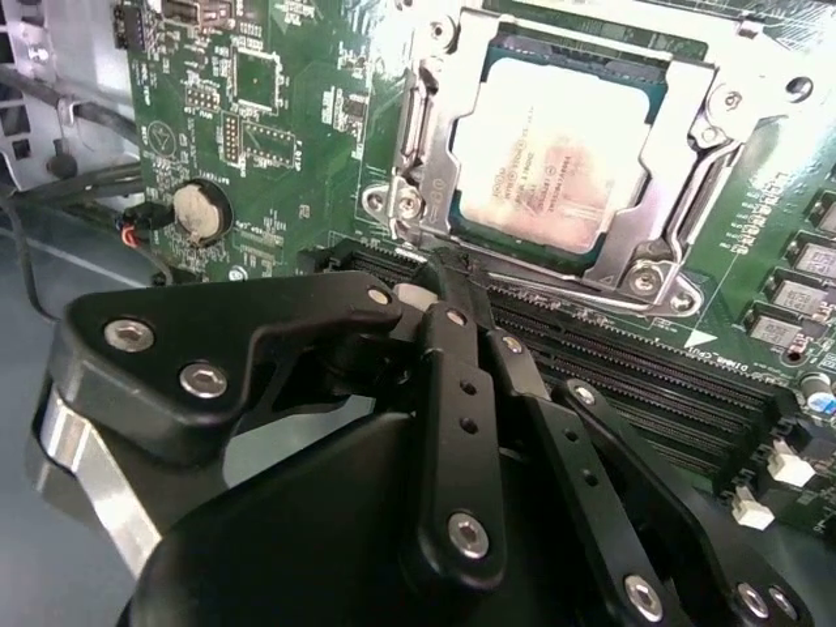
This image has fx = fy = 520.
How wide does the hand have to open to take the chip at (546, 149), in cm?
About 4.9 centimetres across.
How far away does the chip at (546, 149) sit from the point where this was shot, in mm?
Around 130 millimetres.
